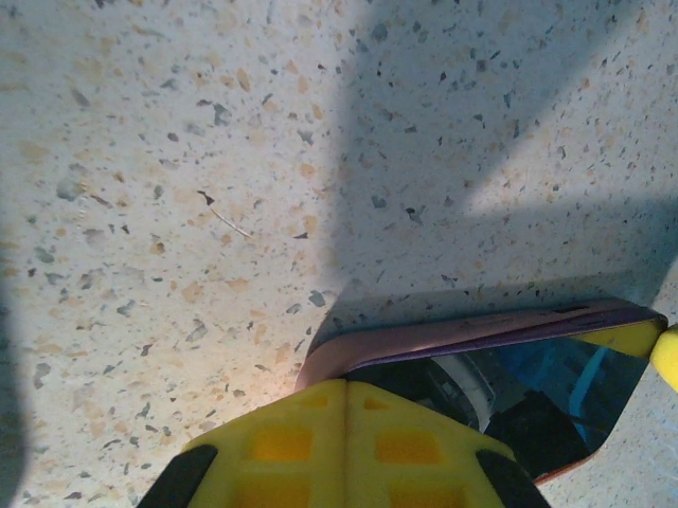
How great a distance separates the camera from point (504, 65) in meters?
0.100

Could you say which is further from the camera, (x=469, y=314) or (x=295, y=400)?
(x=469, y=314)

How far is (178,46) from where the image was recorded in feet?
0.220

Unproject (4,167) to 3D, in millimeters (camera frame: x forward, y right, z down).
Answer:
(62, -50, -13)

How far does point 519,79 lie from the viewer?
10.4 centimetres

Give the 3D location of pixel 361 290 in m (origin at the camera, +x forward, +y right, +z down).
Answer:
(0.101, 0.006, 0.009)

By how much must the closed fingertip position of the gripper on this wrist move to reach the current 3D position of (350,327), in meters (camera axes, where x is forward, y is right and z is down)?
(0.010, 0.002, -0.016)

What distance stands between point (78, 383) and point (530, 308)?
128 mm

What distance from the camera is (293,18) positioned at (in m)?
0.074

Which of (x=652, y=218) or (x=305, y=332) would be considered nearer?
(x=305, y=332)

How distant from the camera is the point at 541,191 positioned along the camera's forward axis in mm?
121

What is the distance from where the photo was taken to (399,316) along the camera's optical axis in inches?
4.33

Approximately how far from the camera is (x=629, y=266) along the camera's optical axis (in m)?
0.161

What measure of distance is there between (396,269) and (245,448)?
0.186 ft

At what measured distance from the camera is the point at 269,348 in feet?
0.308

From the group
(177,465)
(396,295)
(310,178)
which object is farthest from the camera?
(396,295)

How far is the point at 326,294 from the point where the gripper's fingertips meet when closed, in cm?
2.5

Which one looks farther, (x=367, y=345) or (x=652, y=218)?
(x=652, y=218)

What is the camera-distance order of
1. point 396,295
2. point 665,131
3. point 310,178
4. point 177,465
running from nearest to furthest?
point 177,465 → point 310,178 → point 396,295 → point 665,131

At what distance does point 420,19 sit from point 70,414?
0.345ft

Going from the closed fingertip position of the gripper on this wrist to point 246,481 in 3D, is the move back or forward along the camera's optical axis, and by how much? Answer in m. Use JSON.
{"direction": "back", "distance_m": 0.036}

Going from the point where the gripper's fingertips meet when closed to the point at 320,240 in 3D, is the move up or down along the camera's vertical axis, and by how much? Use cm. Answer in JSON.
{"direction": "up", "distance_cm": 3.7}

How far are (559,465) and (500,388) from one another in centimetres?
6.9

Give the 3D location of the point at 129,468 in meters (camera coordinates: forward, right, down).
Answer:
(0.087, -0.045, 0.046)

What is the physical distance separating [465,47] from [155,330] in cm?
9.1

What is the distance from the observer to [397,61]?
8.6 centimetres

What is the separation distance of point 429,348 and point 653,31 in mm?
117
